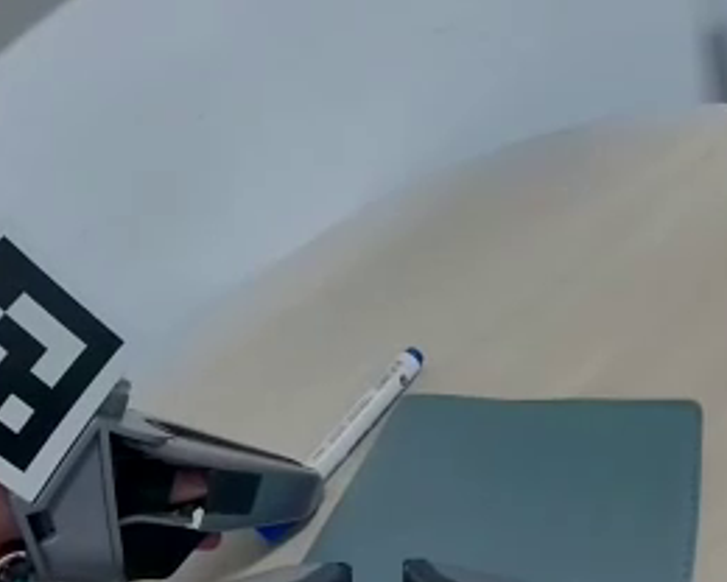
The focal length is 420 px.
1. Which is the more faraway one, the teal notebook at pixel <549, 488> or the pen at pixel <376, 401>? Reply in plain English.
The pen is more distant.
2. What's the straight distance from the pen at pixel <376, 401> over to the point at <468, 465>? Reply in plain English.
~8.0 cm
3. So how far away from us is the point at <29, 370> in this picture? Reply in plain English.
Looks like 11.3 cm.
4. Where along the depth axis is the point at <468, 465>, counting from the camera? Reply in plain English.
Somewhere near 17.8 cm.
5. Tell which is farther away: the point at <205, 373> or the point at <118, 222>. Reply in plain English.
The point at <118, 222> is deeper.
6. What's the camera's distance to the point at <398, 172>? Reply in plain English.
Approximately 78.1 cm.
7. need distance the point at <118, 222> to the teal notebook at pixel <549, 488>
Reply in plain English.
Close to 74.3 cm.
